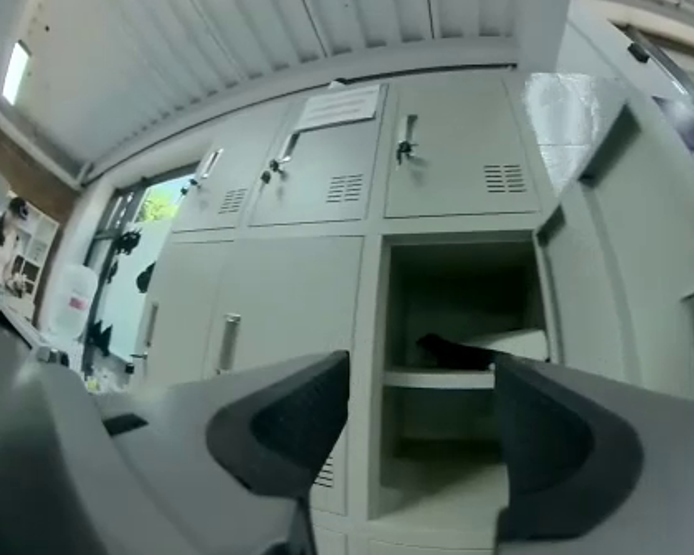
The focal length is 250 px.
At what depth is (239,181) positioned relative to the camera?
0.59 m

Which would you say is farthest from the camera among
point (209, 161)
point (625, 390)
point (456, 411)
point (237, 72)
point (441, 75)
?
point (237, 72)

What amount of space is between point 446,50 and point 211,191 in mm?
1451

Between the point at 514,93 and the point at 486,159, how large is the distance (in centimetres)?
23.3

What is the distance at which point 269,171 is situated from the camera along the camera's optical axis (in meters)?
0.56

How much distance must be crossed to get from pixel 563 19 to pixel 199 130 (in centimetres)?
266.9

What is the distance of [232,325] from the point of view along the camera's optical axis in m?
0.45

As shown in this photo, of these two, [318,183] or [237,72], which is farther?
[237,72]

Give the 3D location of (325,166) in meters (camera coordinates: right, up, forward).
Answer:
(-0.052, 0.225, 0.492)

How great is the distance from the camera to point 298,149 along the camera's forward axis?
1.786 ft

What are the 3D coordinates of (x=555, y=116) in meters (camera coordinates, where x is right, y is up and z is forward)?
(0.500, 0.391, 0.390)

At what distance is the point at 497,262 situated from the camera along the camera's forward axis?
0.44 meters

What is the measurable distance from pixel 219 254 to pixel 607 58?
2383 mm

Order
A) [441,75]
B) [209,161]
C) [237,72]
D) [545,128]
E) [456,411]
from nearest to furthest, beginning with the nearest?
[545,128], [441,75], [456,411], [209,161], [237,72]

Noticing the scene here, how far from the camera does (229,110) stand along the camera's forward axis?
1717 mm

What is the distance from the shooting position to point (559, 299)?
0.820ft

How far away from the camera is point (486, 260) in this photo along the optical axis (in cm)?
43.7

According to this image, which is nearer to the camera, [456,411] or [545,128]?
[545,128]

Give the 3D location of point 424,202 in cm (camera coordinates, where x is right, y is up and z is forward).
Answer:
(12.4, 12.0, 37.9)

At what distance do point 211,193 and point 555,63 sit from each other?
1752 mm

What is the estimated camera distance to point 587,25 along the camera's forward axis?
0.78m

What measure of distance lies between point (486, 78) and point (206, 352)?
2.757ft

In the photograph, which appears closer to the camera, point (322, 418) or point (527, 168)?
point (322, 418)
